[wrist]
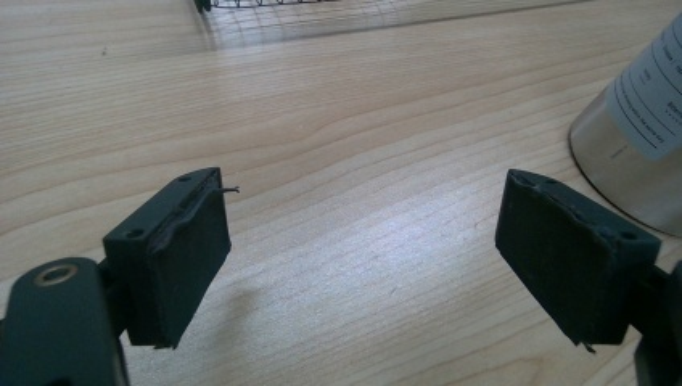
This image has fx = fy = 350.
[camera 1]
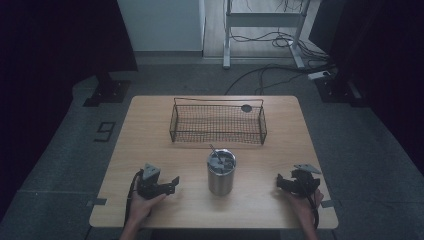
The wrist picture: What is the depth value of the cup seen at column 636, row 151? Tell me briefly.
Approximately 6.1 inches.
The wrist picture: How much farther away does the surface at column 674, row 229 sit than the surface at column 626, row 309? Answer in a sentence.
The surface at column 674, row 229 is 3.7 inches farther back.
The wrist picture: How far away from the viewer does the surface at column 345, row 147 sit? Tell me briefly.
Around 6.5 inches.
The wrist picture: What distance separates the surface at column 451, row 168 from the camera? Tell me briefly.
Approximately 6.6 inches.
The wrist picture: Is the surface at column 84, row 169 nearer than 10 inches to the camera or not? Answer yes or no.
Yes
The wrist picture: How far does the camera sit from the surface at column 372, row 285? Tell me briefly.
5.2 inches.
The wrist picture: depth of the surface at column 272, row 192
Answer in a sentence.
It's about 5.8 inches away.
